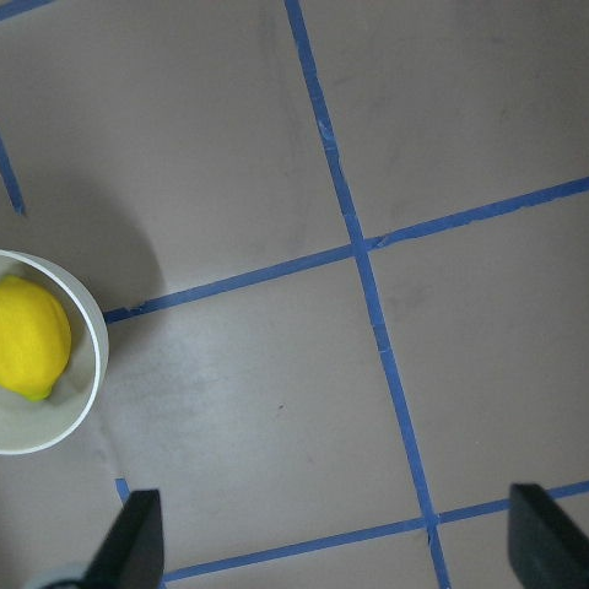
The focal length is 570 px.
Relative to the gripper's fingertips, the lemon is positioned 20.2 cm to the left, 0.3 cm up and 24.4 cm forward.
